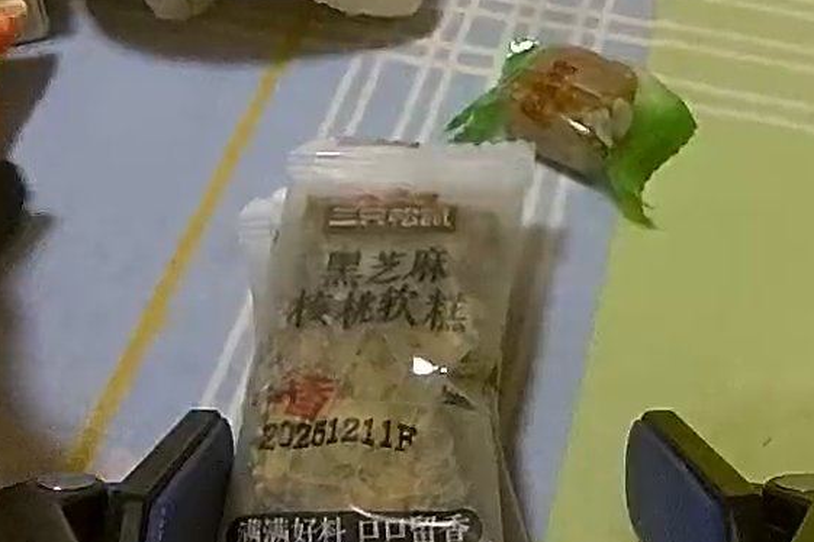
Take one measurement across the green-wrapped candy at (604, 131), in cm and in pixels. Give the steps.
Actual size ≈ 3.6 cm
Edge pixels: (495, 82), (668, 160)
Size in the image = √((668 - 495)² + (160 - 82)²) = 190 px
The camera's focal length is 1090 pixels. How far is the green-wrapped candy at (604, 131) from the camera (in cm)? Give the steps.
Depth = focal length · actual size / size in the image = 1090 · 3.6 / 190 = 20.7 cm
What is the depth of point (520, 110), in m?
0.200
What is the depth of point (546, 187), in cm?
20.1
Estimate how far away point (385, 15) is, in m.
0.225
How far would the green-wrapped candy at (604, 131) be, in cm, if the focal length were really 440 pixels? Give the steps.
Depth = focal length · actual size / size in the image = 440 · 3.6 / 190 = 8.3 cm
